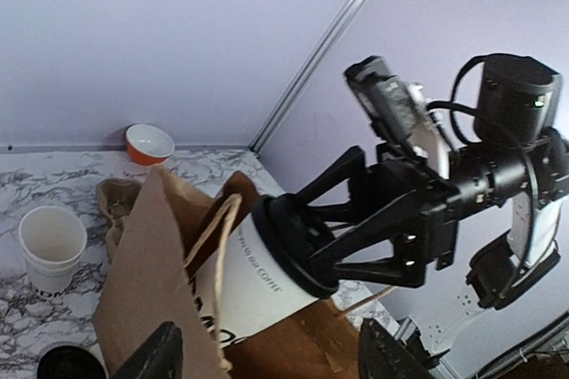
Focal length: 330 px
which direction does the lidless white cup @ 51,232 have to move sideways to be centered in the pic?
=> Right
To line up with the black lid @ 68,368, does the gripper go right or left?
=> Left
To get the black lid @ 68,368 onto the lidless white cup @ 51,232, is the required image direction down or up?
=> Up
